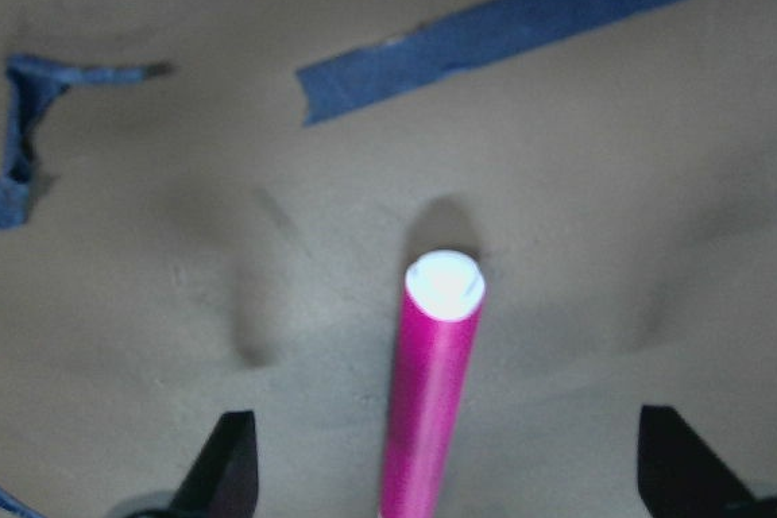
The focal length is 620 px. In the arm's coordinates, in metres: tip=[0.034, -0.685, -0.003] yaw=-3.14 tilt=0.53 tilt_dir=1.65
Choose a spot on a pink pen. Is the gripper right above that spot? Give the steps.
Pink pen: pixel (430, 414)
Going straight down, the gripper lands at: (445, 427)
Offset right in the image ≈ -0.005 m
Offset up in the image ≈ 0.022 m
Image right, in the arm's axes = (cos(yaw), sin(yaw)) = (cos(-3.14), sin(-3.14)) = (-1.000, -0.002)
Image up, in the arm's axes = (-sin(yaw), cos(yaw)) = (0.002, -1.000)
Move = offset right · image right + offset up · image up = -0.005 · (-1.000, -0.002) + 0.022 · (0.002, -1.000) = (0.005, -0.022) m
Target = tip + move = (0.034, -0.685) + (0.005, -0.022) = (0.039, -0.707) m
Distance to move = √(0.005² + (-0.022)²) = 0.023 m
Lined up (within 0.02 m)? 0.023 ≥ 0.02, so no
